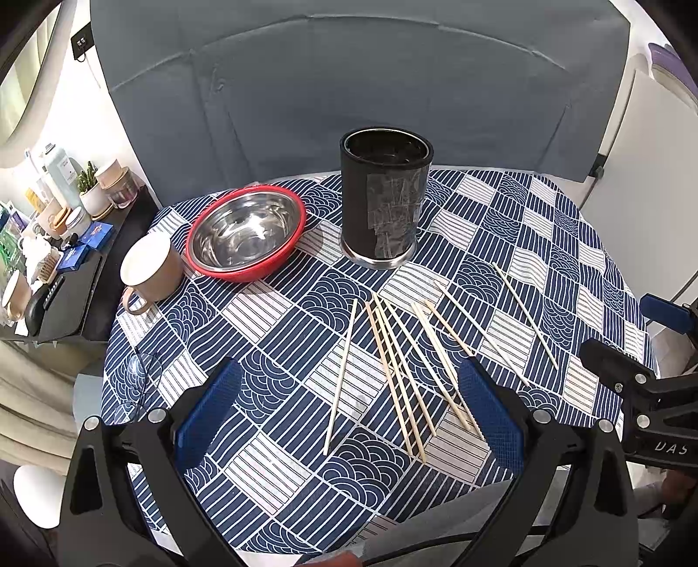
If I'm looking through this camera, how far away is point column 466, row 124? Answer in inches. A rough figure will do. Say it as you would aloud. seventeen inches
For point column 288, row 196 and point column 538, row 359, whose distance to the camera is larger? point column 288, row 196
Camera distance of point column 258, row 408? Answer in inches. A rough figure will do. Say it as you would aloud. ten inches
